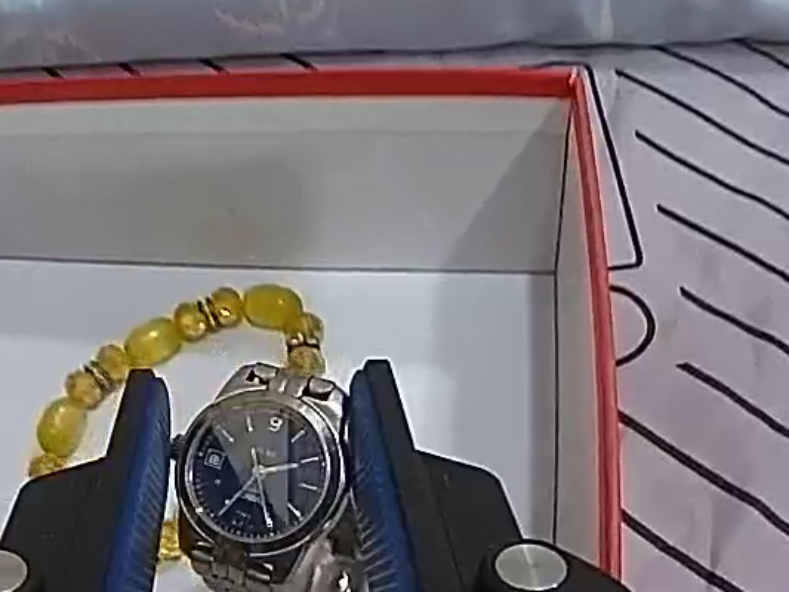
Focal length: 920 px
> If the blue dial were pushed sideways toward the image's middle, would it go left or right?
right
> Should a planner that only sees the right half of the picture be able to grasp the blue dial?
no
